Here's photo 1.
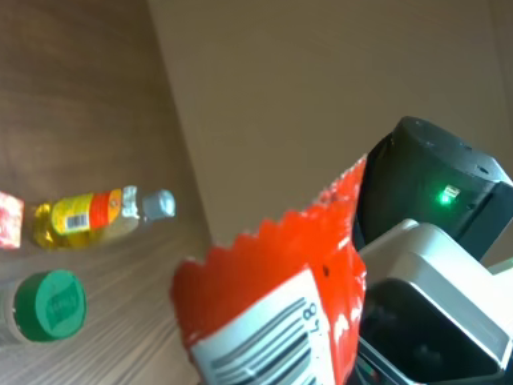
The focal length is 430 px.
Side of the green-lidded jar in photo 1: left.
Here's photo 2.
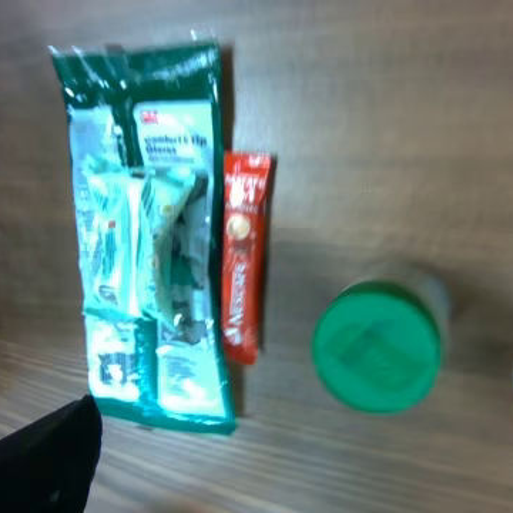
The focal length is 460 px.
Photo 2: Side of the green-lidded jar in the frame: right.
